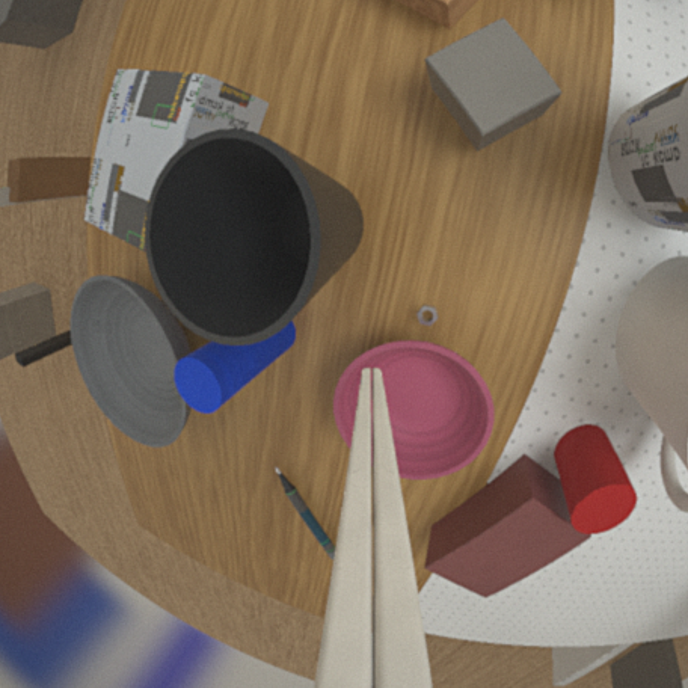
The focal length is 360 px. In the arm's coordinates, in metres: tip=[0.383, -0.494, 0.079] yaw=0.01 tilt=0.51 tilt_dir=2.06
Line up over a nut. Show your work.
Nut: pixel (424, 320)
Going straight down, the gripper lands at: (405, 312)
Offset right in the image ≈ 0.011 m
Offset up in the image ≈ -0.002 m
Image right, in the arm's axes = (cos(yaw), sin(yaw)) = (cos(0.01), sin(0.01)) = (1.000, 0.010)
Image up, in the arm's axes = (-sin(yaw), cos(yaw)) = (-0.010, 1.000)
Move = offset right * image right + offset up * image up = 0.011 * (1.000, 0.010) + (-0.002) * (-0.010, 1.000) = (0.011, -0.002) m
Target = tip + move = (0.383, -0.494) + (0.011, -0.002) = (0.394, -0.496) m
Length of the move = sqrt(0.011^2 + (-0.002)^2) = 0.011 m
Lined up before moving (within 0.02 m)? 0.011 < 0.02, so yes
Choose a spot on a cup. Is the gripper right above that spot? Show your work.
Cup: pixel (245, 234)
Going straight down, the gripper lands at: (405, 312)
Offset right in the image ≈ -0.074 m
Offset up in the image ≈ 0.043 m
Image right, in the arm's axes = (cos(yaw), sin(yaw)) = (cos(0.01), sin(0.01)) = (1.000, 0.010)
Image up, in the arm's axes = (-sin(yaw), cos(yaw)) = (-0.010, 1.000)
Move = offset right * image right + offset up * image up = -0.074 * (1.000, 0.010) + 0.043 * (-0.010, 1.000) = (-0.074, 0.042) m
Target = tip + move = (0.383, -0.494) + (-0.074, 0.042) = (0.309, -0.452) m
Length of the move = sqrt((-0.074)^2 + 0.042^2) = 0.085 m
Lined up (within 0.02 m)? 0.085 >= 0.02, so no
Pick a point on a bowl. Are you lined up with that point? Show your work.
Bowl: pixel (423, 406)
Going straight down, the gripper lands at: (405, 312)
Offset right in the image ≈ 0.013 m
Offset up in the image ≈ -0.053 m
Image right, in the arm's axes = (cos(yaw), sin(yaw)) = (cos(0.01), sin(0.01)) = (1.000, 0.010)
Image up, in the arm's axes = (-sin(yaw), cos(yaw)) = (-0.010, 1.000)
Move = offset right * image right + offset up * image up = 0.013 * (1.000, 0.010) + (-0.053) * (-0.010, 1.000) = (0.014, -0.053) m
Target = tip + move = (0.383, -0.494) + (0.014, -0.053) = (0.397, -0.547) m
Length of the move = sqrt(0.014^2 + (-0.053)^2) = 0.055 m
Lined up (within 0.02 m)? 0.055 >= 0.02, so no
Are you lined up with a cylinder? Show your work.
Cylinder: pixel (227, 368)
Going straight down, the gripper lands at: (405, 312)
Offset right in the image ≈ -0.066 m
Offset up in the image ≈ -0.011 m
Image right, in the arm's axes = (cos(yaw), sin(yaw)) = (cos(0.01), sin(0.01)) = (1.000, 0.010)
Image up, in the arm's axes = (-sin(yaw), cos(yaw)) = (-0.010, 1.000)
Move = offset right * image right + offset up * image up = -0.066 * (1.000, 0.010) + (-0.011) * (-0.010, 1.000) = (-0.066, -0.012) m
Target = tip + move = (0.383, -0.494) + (-0.066, -0.012) = (0.317, -0.506) m
Length of the move = sqrt((-0.066)^2 + (-0.012)^2) = 0.067 m
Lined up (within 0.02 m)? 0.067 >= 0.02, so no
